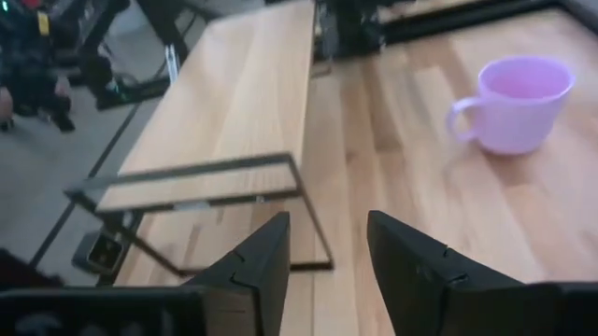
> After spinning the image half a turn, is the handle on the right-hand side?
no
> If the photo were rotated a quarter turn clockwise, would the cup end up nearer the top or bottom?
bottom
